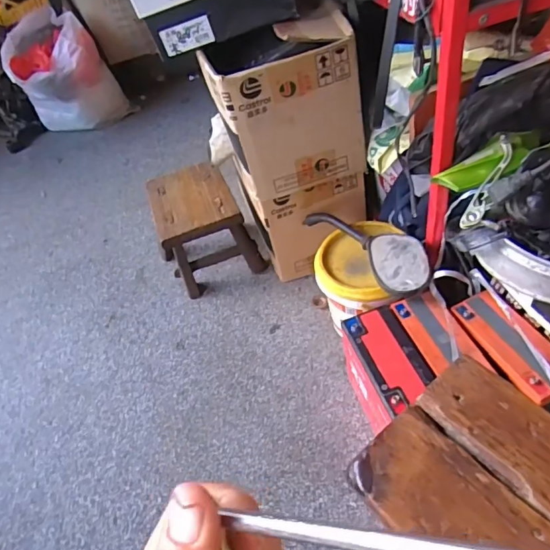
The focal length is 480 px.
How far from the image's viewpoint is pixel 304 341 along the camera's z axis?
934mm

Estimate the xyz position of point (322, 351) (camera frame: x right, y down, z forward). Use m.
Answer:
(0.090, 0.145, 0.912)

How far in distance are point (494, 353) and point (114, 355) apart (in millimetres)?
714

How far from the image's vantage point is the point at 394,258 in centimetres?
76.7

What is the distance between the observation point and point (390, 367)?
2.195ft

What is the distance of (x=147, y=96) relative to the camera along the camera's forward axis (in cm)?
180.4

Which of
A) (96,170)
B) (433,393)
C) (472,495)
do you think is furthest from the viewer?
(96,170)

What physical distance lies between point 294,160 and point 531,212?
1.222 feet

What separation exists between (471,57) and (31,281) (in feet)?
3.462

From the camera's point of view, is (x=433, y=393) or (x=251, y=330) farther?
(x=251, y=330)

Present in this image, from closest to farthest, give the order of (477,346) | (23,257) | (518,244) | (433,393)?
(433,393)
(518,244)
(477,346)
(23,257)

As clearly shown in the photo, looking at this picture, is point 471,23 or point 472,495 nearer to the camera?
point 472,495

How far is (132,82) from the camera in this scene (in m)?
1.744

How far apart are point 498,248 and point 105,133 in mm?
1425

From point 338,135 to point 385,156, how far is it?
8.8 cm

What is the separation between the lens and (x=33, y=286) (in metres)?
1.166

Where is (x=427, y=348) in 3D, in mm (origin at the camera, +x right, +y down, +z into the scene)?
(216, 104, 684)

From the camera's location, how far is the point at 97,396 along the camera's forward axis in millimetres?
931

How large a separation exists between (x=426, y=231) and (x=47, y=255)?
95.5 centimetres

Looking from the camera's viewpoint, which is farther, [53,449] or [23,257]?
[23,257]

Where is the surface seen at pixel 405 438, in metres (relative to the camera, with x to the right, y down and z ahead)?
(0.099, 0.125, 0.368)

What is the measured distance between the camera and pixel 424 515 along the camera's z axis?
13.11 inches

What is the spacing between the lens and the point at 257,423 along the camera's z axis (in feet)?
2.730
